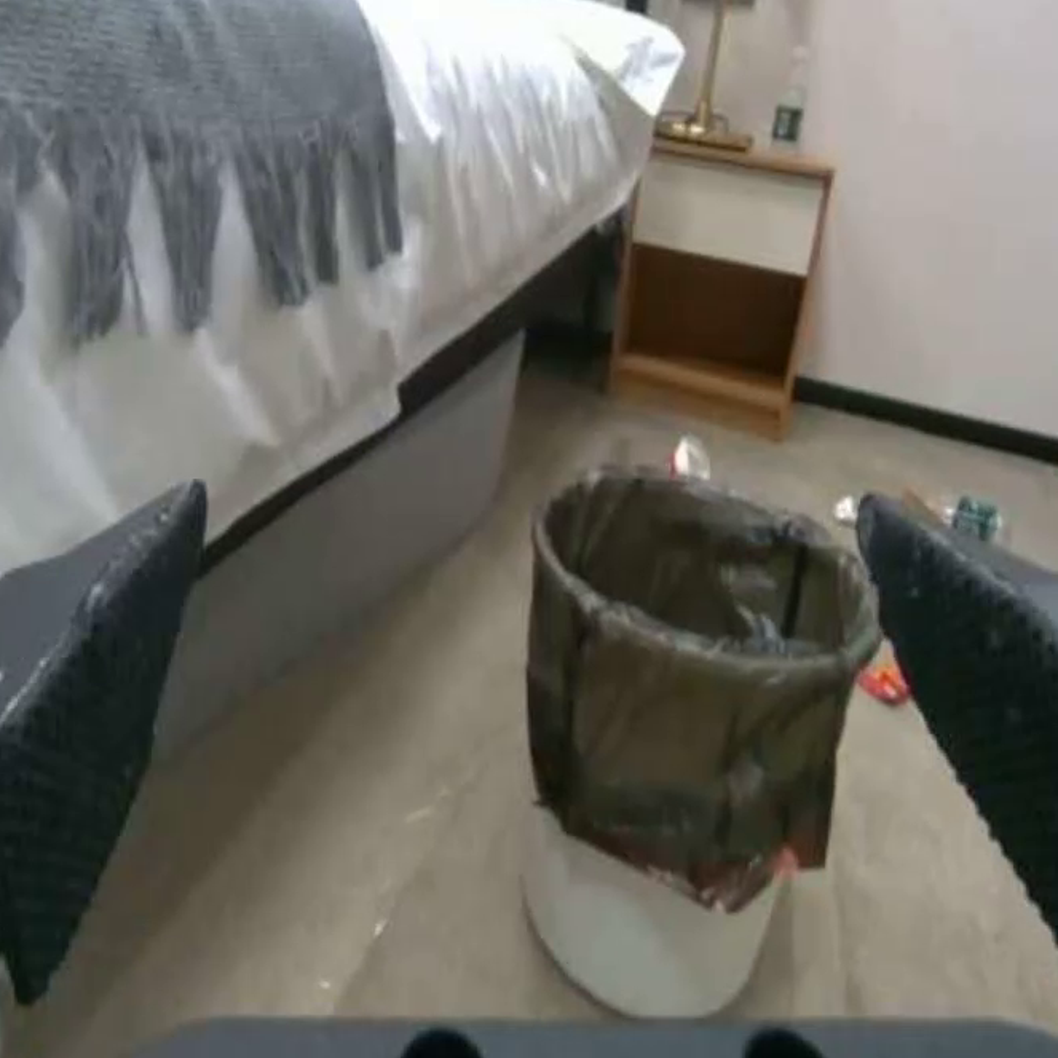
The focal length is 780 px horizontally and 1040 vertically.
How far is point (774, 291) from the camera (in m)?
1.759
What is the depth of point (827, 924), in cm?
67.5
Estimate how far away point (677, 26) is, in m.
1.768
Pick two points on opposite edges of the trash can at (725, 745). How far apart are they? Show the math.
Actual size ≈ 19.9 cm
Opposite edges: (530, 738), (834, 750)
Size in pixels = √((834 - 530)² + (750 - 738)²) = 304 px
